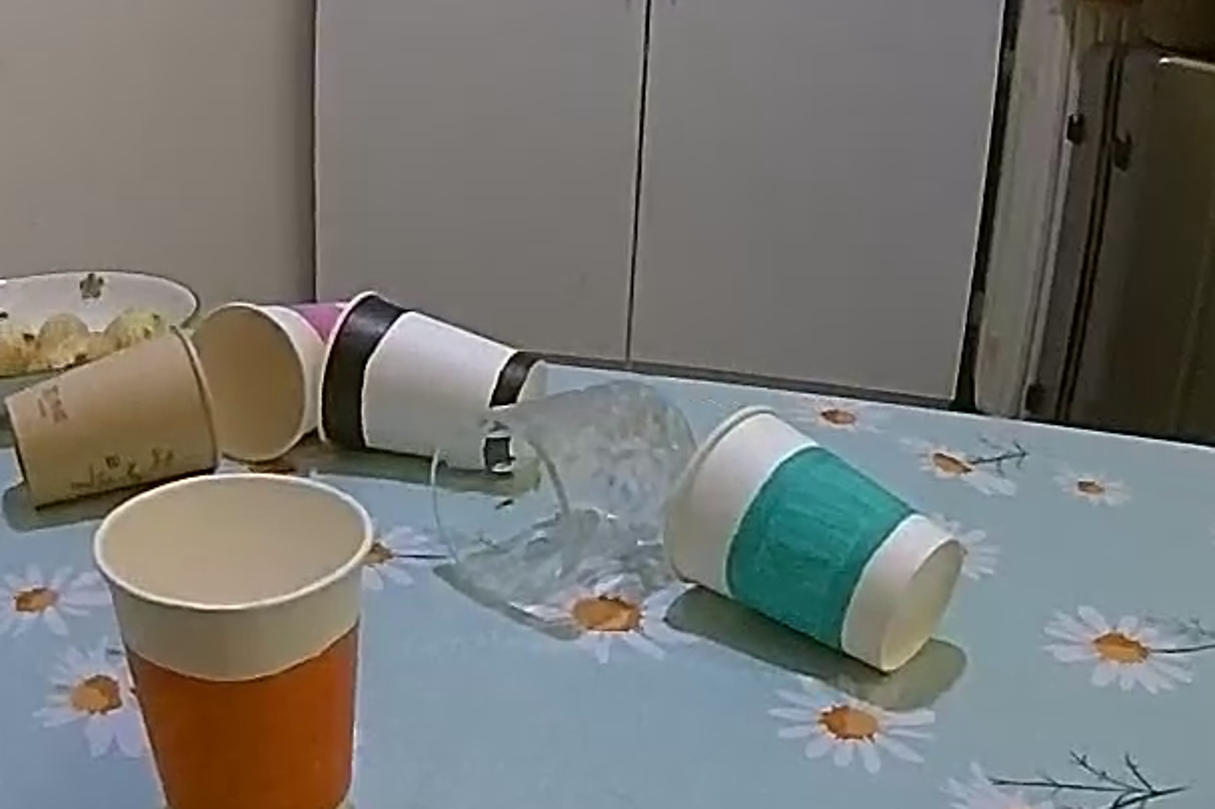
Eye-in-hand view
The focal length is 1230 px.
Across the image, toward the black-banded white cup @ <430, 382>, which way does the kraft paper cup @ <106, 416> need to go? Left or right?
A) left B) right
=> B
What depth direction, closer to the camera or farther from it, takes the black-banded white cup @ <430, 382> to the orange-sleeved cup @ <244, 690>?
A) farther B) closer
=> B
Assuming the black-banded white cup @ <430, 382> stays put, should the teal-sleeved cup @ <814, 540> be carried down or up in the picture to reach it?
A) up B) down
=> A
Assuming the orange-sleeved cup @ <244, 690> stays put, should the kraft paper cup @ <106, 416> be carried down or up in the picture to reach it?
A) down B) up
=> A
which way must the orange-sleeved cup @ <244, 690> travel sideways to end up centred in the photo?
A) right B) left
=> A
To get to the teal-sleeved cup @ <814, 540>, must the kraft paper cup @ <106, 416> move right or left in the picture?
A) left B) right
=> B
Estimate the width of the teal-sleeved cup @ <814, 540>: is it below 3 centimetres?
A) No B) Yes
=> A
